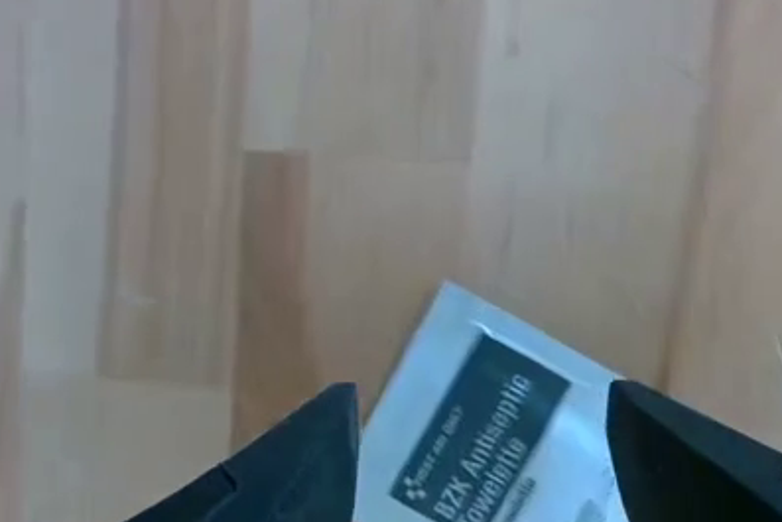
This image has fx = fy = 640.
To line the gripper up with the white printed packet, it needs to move 0.1 cm left.
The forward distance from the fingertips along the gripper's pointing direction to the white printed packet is 0.8 cm.
